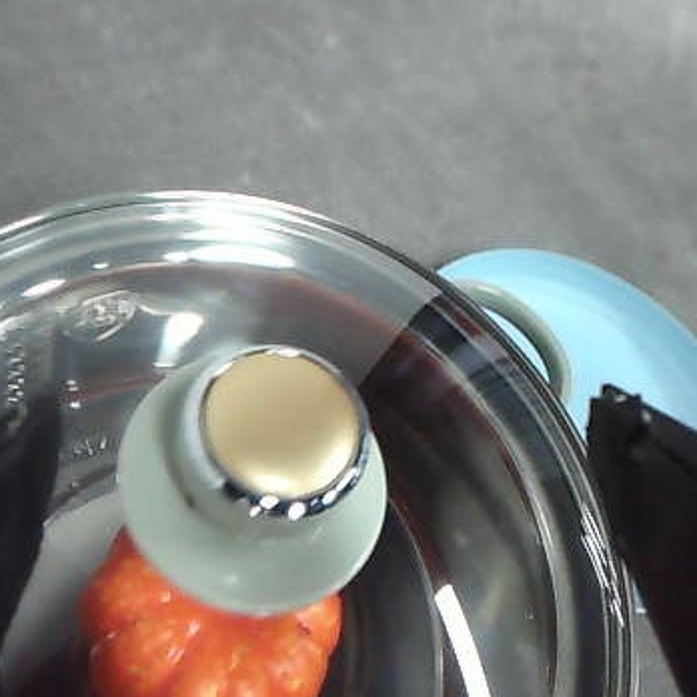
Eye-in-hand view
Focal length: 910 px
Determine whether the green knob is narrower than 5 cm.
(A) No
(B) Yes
A
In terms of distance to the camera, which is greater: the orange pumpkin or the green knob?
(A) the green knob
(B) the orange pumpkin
B
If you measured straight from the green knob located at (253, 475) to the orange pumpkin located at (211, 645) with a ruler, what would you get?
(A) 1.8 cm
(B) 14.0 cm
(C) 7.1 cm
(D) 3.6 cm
C
